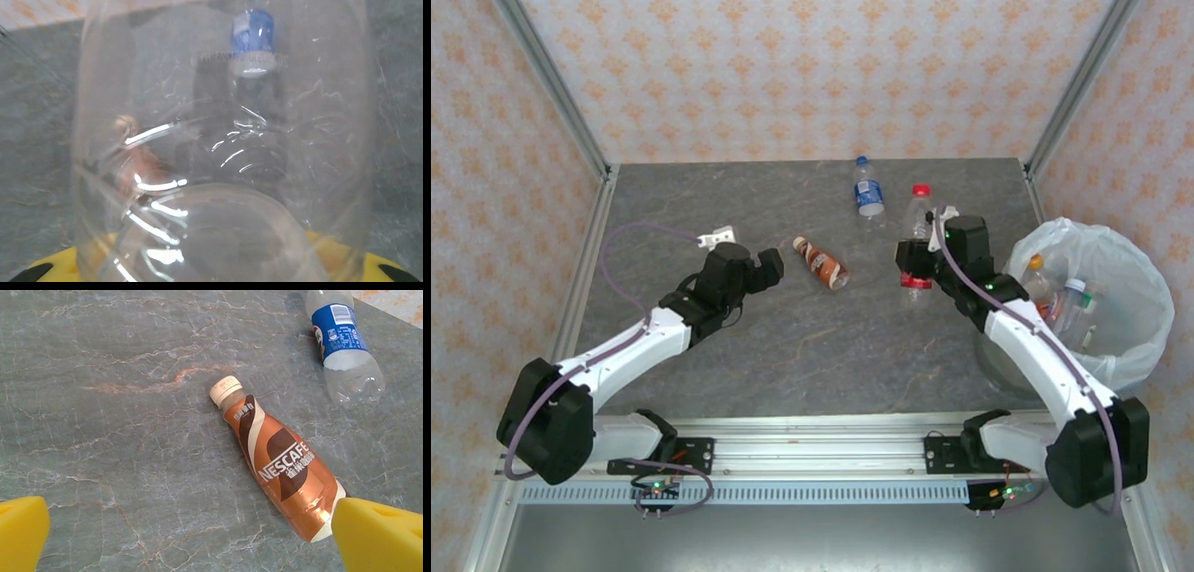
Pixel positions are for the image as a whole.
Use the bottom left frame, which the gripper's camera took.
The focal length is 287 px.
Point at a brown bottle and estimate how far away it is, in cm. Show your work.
Position in the image: (277, 463)
Edge pixels: (253, 475), (301, 437)
Size in pixels = sqrt((301 - 253)**2 + (475 - 437)**2) = 61 px
Actual size ~ 5.5 cm
Depth = focal length * actual size / size in pixels = 287 * 5.5 / 61 = 25.9 cm
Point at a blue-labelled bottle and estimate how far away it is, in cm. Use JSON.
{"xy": [339, 339], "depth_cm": 36.7}
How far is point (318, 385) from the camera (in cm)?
38.5
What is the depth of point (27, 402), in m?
0.230
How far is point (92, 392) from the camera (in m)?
0.255
